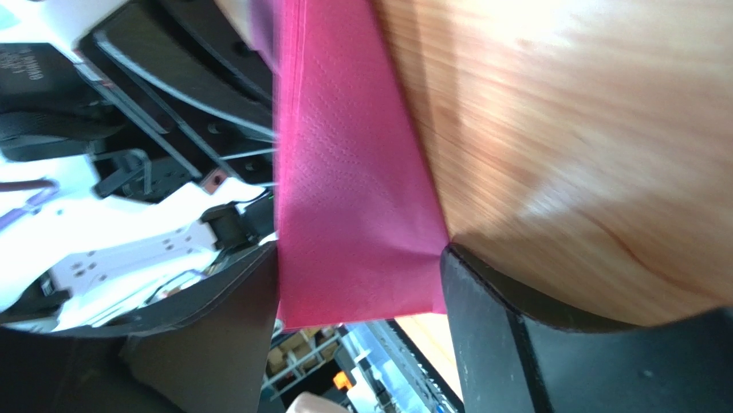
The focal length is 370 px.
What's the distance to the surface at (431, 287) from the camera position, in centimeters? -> 15.5
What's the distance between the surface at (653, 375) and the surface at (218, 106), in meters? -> 0.173
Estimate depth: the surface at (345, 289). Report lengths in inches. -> 5.9
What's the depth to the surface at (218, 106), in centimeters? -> 16.9
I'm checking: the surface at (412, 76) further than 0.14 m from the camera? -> no
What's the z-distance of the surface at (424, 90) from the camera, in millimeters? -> 111
